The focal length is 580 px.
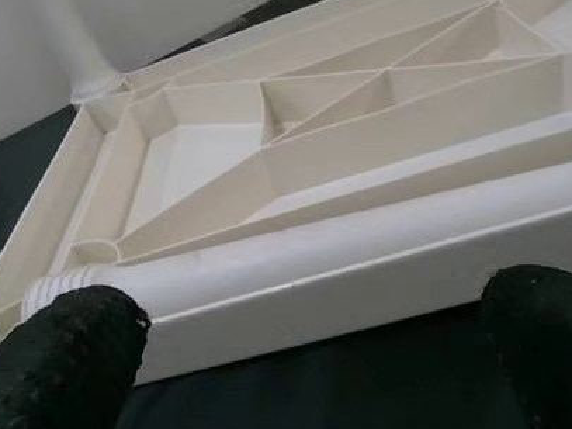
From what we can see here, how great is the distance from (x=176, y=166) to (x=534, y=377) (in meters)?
0.317

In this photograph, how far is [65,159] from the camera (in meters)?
0.385

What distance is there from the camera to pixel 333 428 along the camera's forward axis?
0.188 meters

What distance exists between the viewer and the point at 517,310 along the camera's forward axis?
0.089 metres

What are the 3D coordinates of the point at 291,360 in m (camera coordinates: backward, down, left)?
(-0.213, 0.055, -0.002)

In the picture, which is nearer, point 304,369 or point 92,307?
point 92,307

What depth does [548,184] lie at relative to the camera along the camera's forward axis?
0.583 feet

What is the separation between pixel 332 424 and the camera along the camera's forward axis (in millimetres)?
189

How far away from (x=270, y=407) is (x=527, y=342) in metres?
0.133

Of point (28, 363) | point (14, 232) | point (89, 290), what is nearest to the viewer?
point (28, 363)

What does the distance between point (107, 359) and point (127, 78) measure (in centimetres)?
44.8

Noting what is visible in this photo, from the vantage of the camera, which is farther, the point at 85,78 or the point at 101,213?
the point at 85,78

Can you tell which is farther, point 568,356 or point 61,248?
point 61,248

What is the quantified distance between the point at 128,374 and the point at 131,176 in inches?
11.92

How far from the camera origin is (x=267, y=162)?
272mm

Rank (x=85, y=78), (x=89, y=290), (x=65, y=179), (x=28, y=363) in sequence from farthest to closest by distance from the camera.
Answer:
1. (x=85, y=78)
2. (x=65, y=179)
3. (x=89, y=290)
4. (x=28, y=363)

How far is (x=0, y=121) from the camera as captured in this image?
2.050ft

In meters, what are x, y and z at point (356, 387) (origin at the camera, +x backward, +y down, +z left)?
(-0.197, 0.060, -0.025)

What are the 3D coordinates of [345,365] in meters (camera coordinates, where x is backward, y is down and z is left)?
(-0.204, 0.054, -0.021)

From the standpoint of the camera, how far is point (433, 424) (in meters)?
0.178

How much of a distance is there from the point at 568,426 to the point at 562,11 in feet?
1.073

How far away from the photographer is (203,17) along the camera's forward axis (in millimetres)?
710

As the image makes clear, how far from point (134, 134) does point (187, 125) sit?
4.0 centimetres
